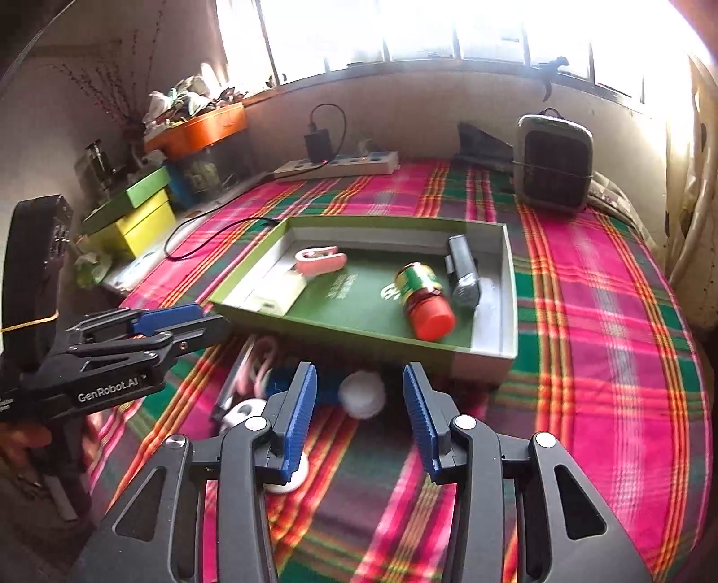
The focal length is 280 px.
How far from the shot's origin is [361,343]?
0.175 meters

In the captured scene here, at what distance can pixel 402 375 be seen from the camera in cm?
18.3

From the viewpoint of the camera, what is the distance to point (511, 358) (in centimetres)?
13.8

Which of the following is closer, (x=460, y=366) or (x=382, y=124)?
(x=460, y=366)

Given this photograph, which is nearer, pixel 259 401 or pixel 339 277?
pixel 259 401

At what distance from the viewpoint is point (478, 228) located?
0.238 meters

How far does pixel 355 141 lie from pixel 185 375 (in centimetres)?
55.2

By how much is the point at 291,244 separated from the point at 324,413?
0.715 ft

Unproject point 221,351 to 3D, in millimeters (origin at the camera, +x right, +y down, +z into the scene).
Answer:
(-122, 44, 225)

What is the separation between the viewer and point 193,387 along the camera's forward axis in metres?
0.200

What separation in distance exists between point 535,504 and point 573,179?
0.381 m

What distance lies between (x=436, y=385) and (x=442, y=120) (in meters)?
0.502

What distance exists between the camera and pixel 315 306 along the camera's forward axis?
0.242 metres

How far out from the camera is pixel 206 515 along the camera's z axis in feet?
0.399

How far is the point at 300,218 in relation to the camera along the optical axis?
12.05 inches

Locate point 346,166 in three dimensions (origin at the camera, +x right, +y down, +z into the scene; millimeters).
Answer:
(-20, -253, 472)

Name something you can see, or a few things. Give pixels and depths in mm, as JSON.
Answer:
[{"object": "blue white-capped bottle", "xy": [359, 395], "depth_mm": 160}, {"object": "pink clip", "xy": [321, 261], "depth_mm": 254}, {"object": "shallow green box", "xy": [332, 332], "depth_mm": 177}, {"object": "grey heater", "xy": [554, 163], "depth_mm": 257}, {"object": "dark cylinder", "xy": [464, 271], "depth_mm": 202}, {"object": "red-capped jar", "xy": [422, 300], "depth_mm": 187}]
